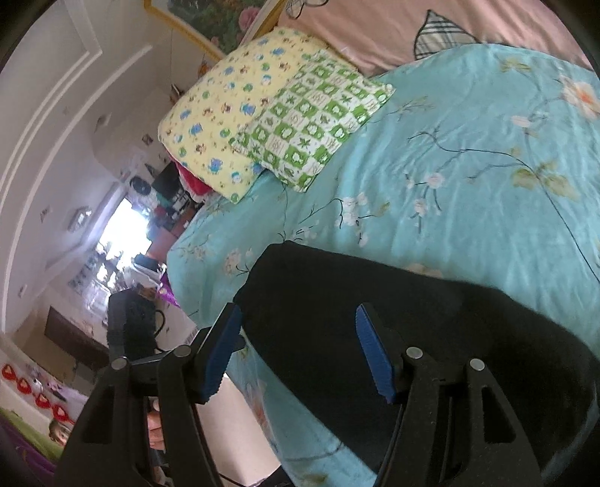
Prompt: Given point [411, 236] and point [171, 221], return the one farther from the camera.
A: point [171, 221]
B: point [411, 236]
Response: A

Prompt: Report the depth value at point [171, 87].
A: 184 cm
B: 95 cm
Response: A

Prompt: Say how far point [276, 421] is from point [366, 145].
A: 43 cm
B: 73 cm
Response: A

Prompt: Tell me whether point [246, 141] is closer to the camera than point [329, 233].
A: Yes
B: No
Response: B

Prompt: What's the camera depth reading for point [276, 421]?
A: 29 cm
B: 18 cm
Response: B

